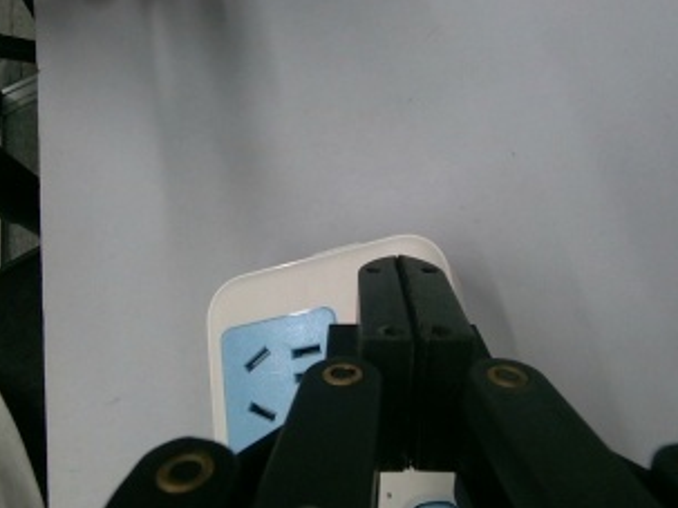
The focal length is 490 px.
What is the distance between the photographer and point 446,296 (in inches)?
3.34

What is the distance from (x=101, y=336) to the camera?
0.187 metres

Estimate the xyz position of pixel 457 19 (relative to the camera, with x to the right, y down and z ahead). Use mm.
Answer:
(43, -86, 177)

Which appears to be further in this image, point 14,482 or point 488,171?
point 14,482

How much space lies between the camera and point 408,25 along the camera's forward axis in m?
0.183

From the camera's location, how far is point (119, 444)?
0.172 m

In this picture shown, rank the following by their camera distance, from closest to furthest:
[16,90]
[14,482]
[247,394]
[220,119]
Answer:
[247,394]
[220,119]
[14,482]
[16,90]

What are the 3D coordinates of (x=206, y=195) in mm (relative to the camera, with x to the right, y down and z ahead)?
(-51, -23, 190)

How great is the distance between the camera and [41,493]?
0.287m

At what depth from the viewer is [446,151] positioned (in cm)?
16.4

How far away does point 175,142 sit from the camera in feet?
0.665

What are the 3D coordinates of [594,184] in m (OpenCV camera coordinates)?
(0.077, -0.021, 0.145)

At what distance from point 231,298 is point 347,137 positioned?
2.94 inches

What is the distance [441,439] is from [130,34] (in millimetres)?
233

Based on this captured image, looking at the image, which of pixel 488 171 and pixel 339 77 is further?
pixel 339 77

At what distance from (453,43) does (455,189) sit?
0.057 meters

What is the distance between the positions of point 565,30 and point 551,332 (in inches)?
4.01

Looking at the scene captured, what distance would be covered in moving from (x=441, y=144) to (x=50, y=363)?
0.560 feet

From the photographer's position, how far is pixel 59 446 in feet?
0.589

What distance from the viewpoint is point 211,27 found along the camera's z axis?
215 mm

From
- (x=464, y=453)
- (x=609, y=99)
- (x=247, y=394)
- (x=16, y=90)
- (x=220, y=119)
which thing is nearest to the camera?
(x=464, y=453)

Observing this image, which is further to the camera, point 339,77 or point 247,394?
point 339,77

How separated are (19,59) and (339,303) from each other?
4.527 ft
